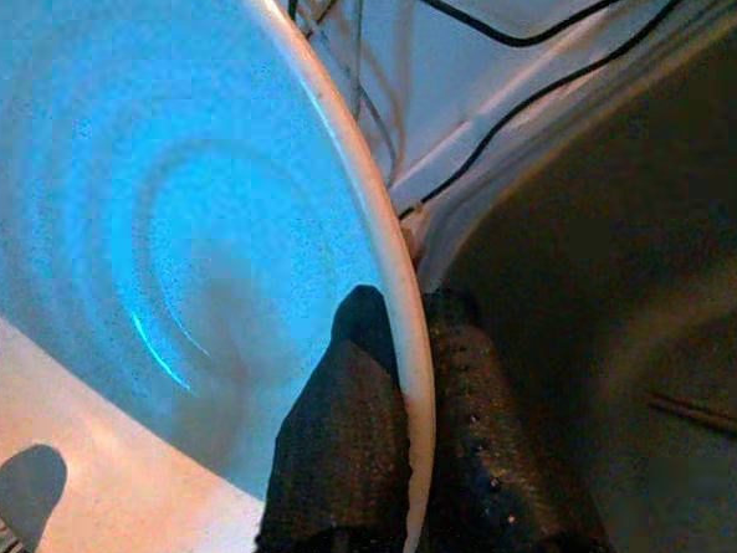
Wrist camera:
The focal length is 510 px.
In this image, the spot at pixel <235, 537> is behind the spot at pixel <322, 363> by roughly 2.5 inches.
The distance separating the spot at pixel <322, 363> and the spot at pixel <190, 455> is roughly 4.0 inches.
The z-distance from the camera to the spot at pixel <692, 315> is 14.7 inches.
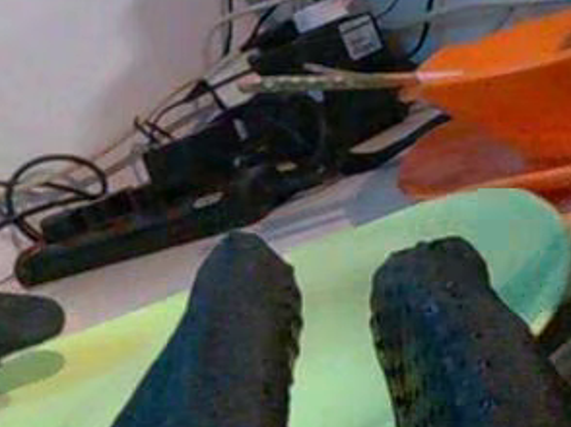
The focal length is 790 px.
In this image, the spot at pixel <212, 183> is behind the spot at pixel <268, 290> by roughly 19.8 inches.
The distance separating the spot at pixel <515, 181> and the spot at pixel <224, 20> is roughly 25.1 inches.
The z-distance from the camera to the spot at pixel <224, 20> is 36.4 inches.
